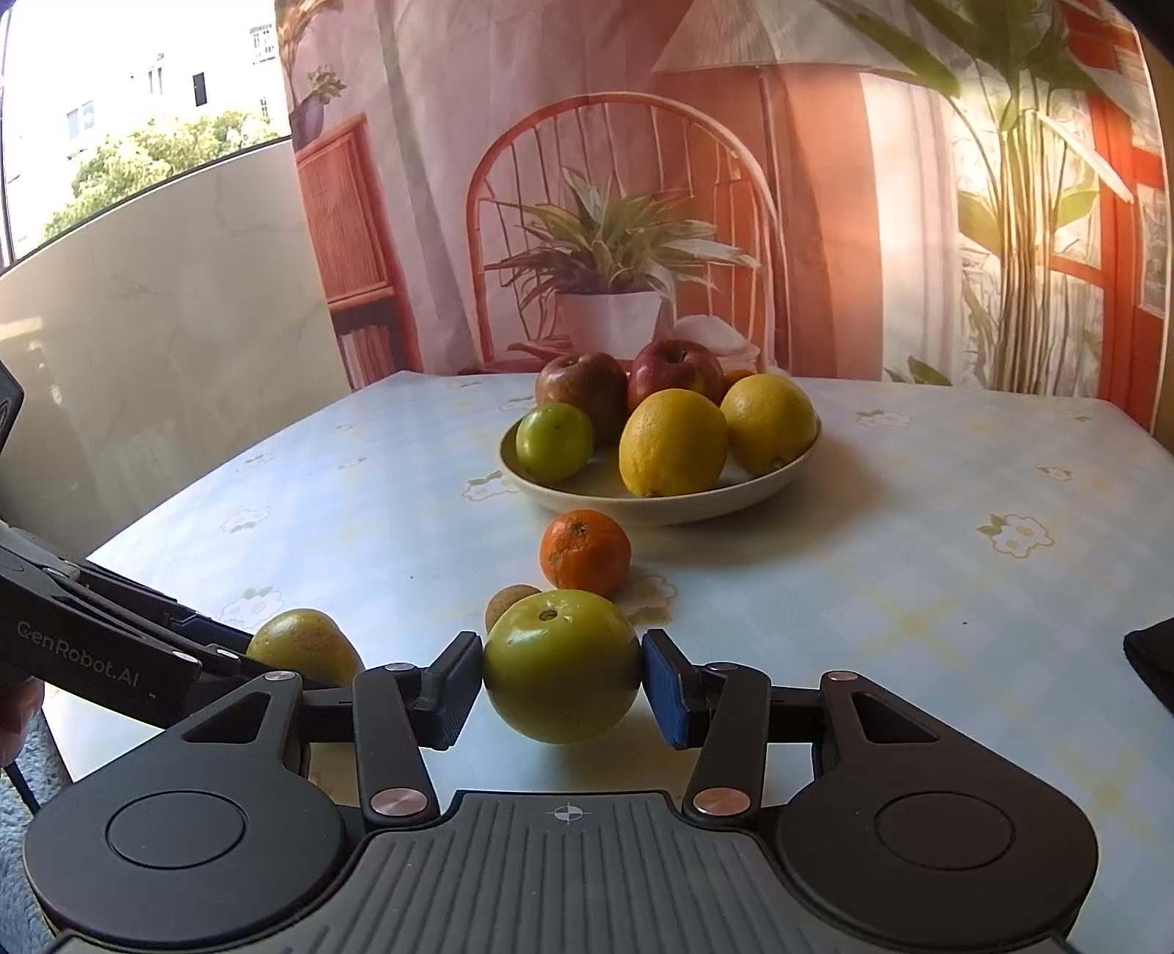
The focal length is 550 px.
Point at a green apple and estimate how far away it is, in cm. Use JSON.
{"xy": [562, 666], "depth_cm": 12.4}
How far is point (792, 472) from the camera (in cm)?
25.3
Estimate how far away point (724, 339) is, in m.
0.59
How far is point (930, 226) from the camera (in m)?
0.42
